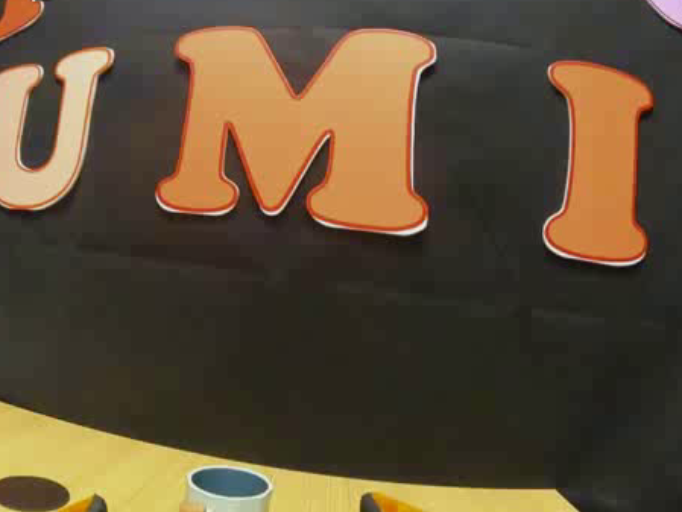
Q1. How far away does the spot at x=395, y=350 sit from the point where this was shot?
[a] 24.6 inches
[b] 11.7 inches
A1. [a]

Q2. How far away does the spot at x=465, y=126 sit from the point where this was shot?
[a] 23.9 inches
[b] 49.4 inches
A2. [a]

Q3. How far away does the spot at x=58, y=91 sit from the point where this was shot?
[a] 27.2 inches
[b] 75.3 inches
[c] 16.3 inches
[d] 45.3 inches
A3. [a]

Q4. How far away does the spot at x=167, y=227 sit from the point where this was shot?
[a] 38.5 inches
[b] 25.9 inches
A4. [b]

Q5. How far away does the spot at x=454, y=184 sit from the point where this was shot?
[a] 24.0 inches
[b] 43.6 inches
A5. [a]

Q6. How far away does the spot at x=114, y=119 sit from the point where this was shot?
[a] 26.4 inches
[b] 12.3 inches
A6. [a]

